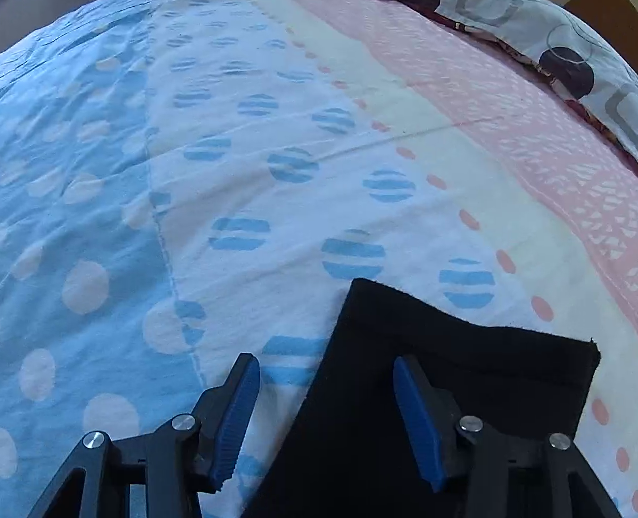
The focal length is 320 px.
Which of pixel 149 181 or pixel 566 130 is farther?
pixel 566 130

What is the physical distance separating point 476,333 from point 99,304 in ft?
0.56

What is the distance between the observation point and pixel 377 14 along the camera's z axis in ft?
1.10

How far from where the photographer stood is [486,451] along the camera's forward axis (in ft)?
0.19

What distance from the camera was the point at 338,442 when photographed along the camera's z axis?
0.345 feet

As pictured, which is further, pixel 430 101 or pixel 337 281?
pixel 430 101

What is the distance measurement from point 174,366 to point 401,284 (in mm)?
102

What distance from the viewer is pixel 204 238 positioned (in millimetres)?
145

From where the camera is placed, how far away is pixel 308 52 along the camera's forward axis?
25.3cm

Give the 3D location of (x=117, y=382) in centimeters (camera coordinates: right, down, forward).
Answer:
(-8.6, 5.0, 10.7)

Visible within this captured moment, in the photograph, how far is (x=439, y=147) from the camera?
0.19m

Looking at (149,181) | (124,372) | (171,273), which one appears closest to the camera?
(124,372)

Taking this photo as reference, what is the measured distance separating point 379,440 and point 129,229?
0.507ft

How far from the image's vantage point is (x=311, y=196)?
162 millimetres

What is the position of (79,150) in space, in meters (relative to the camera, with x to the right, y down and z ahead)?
(-0.176, -0.084, 0.176)

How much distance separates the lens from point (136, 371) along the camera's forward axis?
0.11 meters

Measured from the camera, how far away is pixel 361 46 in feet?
0.89

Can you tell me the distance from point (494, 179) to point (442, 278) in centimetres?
9.3

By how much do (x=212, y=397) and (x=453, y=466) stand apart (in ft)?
0.23

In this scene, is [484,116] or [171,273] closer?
[171,273]

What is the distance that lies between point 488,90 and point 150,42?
14.75 inches

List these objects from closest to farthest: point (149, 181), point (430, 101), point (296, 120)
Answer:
point (149, 181), point (296, 120), point (430, 101)

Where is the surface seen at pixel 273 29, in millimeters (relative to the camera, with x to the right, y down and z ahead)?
(-51, -254, 282)
